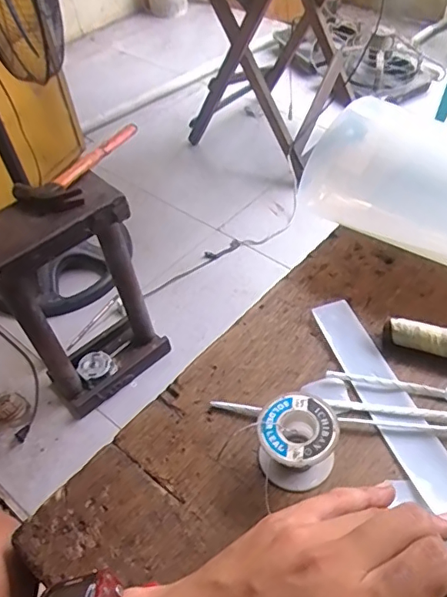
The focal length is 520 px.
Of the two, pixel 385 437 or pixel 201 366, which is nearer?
pixel 385 437

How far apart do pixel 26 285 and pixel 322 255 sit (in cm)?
58.8

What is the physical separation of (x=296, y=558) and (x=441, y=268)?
1.043 feet

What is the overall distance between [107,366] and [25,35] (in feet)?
2.198

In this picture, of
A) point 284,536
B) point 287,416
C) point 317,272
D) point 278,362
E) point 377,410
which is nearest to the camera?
point 284,536

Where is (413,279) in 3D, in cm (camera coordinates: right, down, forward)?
(16.3, -1.5, 44.4)

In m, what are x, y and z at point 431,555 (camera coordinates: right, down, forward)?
(0.082, 0.102, 0.193)

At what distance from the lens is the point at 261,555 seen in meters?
0.220

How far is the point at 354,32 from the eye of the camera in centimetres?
202.1

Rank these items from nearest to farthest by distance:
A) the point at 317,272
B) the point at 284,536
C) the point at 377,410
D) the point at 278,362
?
1. the point at 284,536
2. the point at 377,410
3. the point at 278,362
4. the point at 317,272

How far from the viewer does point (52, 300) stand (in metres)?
1.399

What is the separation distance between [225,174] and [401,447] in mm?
1415

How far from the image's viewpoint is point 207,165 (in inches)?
67.12

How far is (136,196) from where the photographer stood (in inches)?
66.32

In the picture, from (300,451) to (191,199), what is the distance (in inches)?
56.06

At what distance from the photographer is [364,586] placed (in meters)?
0.191

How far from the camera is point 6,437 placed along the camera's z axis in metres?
1.154

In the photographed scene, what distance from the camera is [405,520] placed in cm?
20.9

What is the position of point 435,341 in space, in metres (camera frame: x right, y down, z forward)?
(0.158, 0.033, 0.379)

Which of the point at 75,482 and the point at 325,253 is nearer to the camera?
the point at 75,482

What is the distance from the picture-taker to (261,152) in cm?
164.8

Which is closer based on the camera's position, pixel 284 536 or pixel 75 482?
pixel 284 536

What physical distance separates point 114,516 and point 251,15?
1.286 m
